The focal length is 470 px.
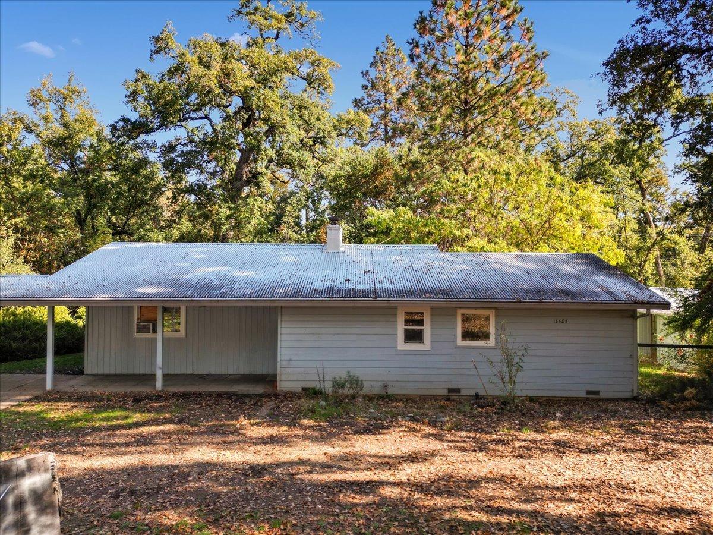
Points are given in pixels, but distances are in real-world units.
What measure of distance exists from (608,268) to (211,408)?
9568 mm

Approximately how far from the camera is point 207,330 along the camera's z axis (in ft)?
39.7

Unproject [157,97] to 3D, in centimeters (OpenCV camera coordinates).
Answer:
(-839, -714, 1972)

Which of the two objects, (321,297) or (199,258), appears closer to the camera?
(321,297)

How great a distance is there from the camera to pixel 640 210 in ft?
88.6

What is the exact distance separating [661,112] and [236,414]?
10.5 m

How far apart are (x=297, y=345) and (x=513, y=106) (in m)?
15.2

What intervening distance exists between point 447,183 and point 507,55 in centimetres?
632

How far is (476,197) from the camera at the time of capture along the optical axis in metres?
18.5

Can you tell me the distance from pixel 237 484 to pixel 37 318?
13.9 meters

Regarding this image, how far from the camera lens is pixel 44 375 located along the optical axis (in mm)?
12055

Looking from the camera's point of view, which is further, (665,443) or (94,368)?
(94,368)

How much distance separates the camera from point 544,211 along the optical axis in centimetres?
1678

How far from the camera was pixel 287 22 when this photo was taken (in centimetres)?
2312

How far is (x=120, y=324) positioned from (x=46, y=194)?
38.8 feet

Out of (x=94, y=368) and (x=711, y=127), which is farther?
(x=94, y=368)

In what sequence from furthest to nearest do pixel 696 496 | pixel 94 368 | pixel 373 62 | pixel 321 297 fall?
pixel 373 62 > pixel 94 368 > pixel 321 297 > pixel 696 496

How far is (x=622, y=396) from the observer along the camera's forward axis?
9953 mm

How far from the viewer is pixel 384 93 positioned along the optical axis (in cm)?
2944

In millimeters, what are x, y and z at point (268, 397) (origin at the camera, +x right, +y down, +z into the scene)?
(-1845, 2733, 9859)

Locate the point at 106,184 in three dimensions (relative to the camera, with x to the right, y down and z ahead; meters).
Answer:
(-10.85, -3.59, 20.30)

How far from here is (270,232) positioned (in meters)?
22.1

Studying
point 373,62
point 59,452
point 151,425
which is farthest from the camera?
point 373,62
